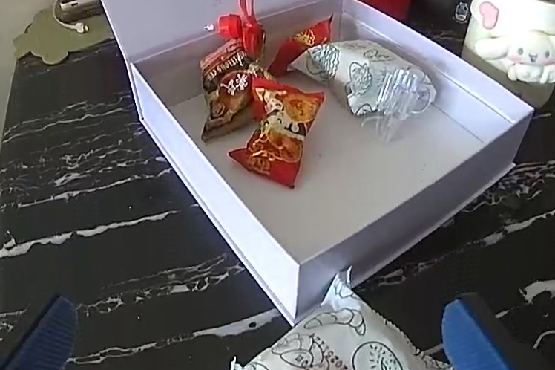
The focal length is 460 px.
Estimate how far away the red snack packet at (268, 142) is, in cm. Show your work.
Physical size ≈ 6.6 cm
Edge pixels: (258, 173), (289, 86)
Apparent size = √((289 − 258)² + (173 − 86)²) = 92 px
Distance from the camera = focal length × physical size / apparent size = 460 × 6.6 / 92 = 33.0 cm
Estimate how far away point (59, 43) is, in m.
0.490
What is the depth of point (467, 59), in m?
0.387
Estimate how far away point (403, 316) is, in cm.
25.0
